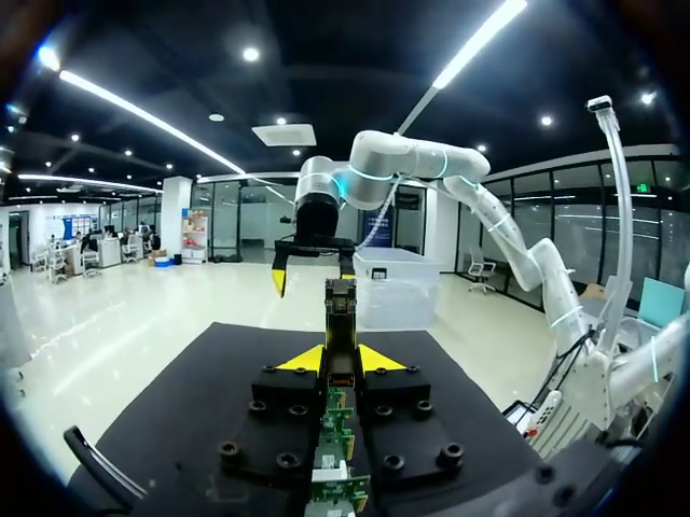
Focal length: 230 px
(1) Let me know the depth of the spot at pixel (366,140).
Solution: around 0.42 m
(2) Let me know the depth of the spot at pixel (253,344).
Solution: around 0.55 m
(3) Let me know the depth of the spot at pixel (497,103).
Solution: around 1.79 m
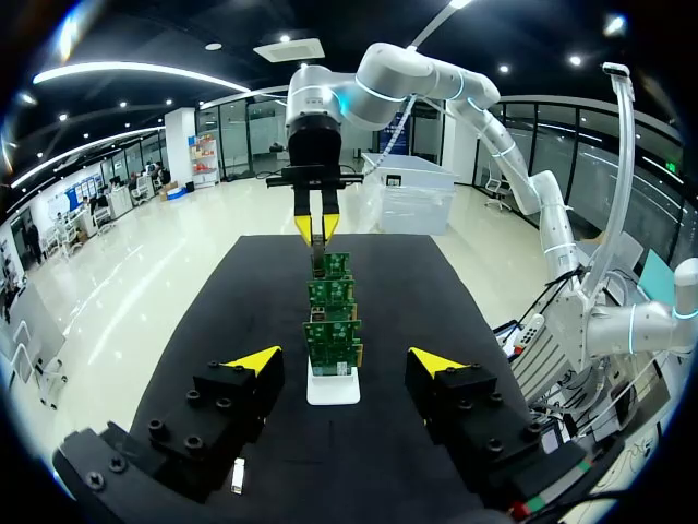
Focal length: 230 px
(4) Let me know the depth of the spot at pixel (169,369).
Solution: around 0.30 m
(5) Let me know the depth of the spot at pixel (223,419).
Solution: around 0.05 m
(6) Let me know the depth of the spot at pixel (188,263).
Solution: around 2.03 m
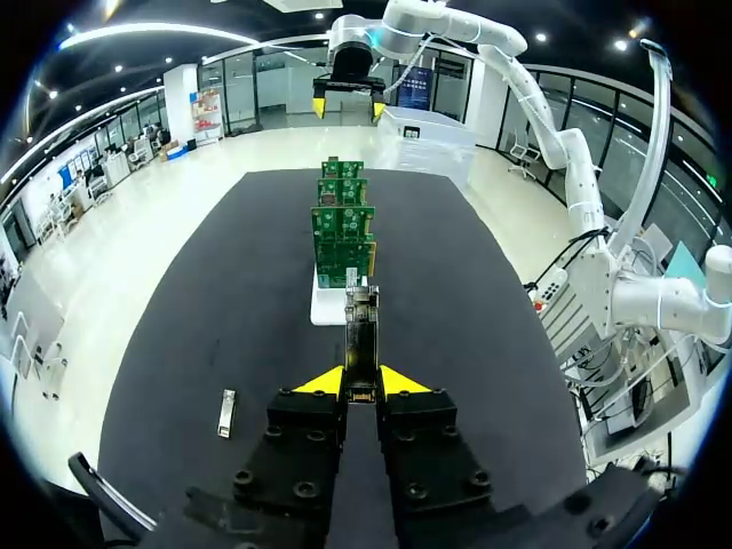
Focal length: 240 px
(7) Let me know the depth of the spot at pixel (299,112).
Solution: around 4.32 m
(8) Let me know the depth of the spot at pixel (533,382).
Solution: around 0.25 m
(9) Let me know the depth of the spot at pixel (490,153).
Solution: around 4.91 m
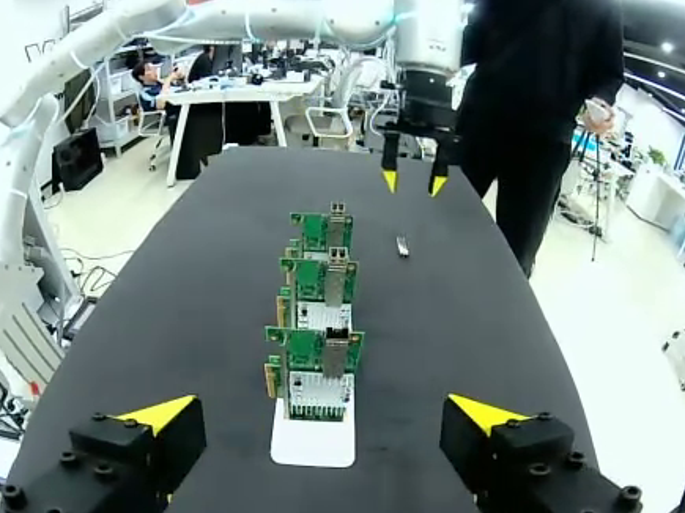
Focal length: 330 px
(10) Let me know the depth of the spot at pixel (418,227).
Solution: around 0.61 m
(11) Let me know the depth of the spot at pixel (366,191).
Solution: around 0.71 m
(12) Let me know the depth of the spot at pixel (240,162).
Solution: around 0.81 m
